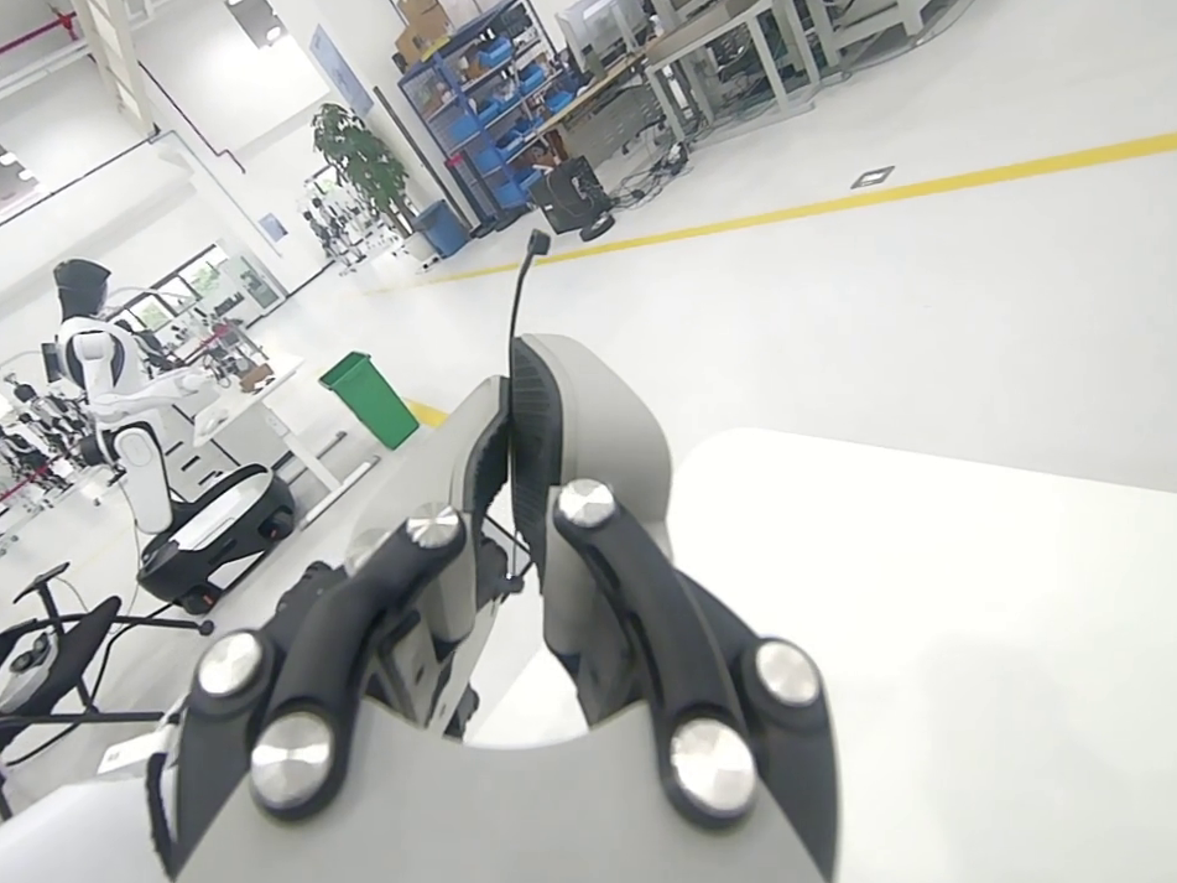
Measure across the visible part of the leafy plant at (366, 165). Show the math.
True size: about 128.5 cm
Edge pixels: (314, 116), (411, 208)
Size in pixels = sqrt((411 - 314)^2 + (208 - 116)^2) = 134 px
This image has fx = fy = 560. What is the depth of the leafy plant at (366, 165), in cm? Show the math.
Distance from the camera = focal length * true size / size in pixels = 560 * 128.5 / 134 = 537.0 cm
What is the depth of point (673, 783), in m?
0.056
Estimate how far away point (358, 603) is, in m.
0.076
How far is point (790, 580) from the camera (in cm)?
39.6
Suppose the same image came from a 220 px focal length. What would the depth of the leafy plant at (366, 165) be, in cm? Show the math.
Distance from the camera = focal length * true size / size in pixels = 220 * 128.5 / 134 = 211.0 cm
